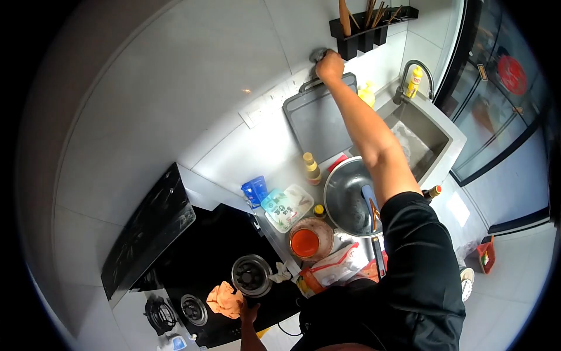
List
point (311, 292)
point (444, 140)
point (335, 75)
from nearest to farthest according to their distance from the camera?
point (335, 75) → point (311, 292) → point (444, 140)

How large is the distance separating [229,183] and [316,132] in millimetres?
413

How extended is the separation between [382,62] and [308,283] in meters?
1.107

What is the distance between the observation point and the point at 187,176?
19.07 inches

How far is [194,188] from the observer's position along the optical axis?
49.9 cm

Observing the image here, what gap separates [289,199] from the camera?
0.810 metres

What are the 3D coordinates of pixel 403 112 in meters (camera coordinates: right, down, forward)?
(0.732, -0.437, 0.908)

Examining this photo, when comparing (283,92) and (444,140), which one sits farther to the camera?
(444,140)

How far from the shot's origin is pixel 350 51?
1.493ft

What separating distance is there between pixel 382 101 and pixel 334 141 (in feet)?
1.448

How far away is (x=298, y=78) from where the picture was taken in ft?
1.617

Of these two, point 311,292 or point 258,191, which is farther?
point 258,191

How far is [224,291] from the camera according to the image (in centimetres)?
74.9

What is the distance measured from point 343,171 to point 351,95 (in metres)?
0.455

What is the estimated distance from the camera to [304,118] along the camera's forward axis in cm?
60.3

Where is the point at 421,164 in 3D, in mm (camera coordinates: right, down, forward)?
(832, -105, 893)

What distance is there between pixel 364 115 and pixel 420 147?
34.66 inches

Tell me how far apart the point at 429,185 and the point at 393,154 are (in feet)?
4.927

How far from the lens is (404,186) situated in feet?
0.795

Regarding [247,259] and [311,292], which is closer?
[311,292]

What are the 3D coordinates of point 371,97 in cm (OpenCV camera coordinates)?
(36.5, -37.2, 66.9)

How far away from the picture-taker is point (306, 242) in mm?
649

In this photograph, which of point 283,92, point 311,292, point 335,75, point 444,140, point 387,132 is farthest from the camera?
point 444,140
